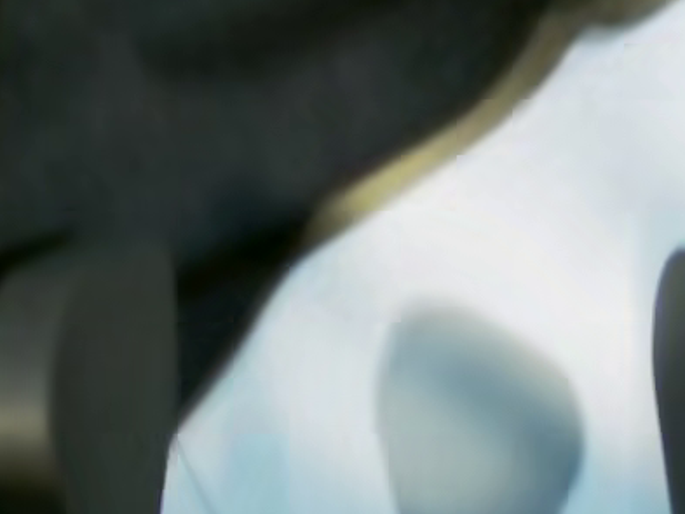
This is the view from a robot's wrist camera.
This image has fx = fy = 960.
1. Taking the surface at (684, 142) as the closer one, how much farther is the surface at (288, 241)?
a: 0.6 centimeters
b: 1.1 centimeters
c: 3.5 centimeters
d: 2.0 centimeters
c
2. What depth would a depth sensor at the camera report for the surface at (467, 244)?
a: 30.6 centimeters
b: 15.0 centimeters
b
3. Work out how far the surface at (684, 142) is from the surface at (422, 82).
a: 1.8 centimeters
b: 4.1 centimeters
c: 6.2 centimeters
d: 2.7 centimeters
b
4. How much distance separates the camera from the surface at (393, 56)?
a: 23.7 centimeters
b: 36.4 centimeters
c: 15.5 centimeters
c
5. I want to know how far the surface at (480, 405) is from the camera.
a: 28.5 centimeters
b: 14.7 centimeters
c: 7.6 centimeters
d: 55.5 centimeters
b
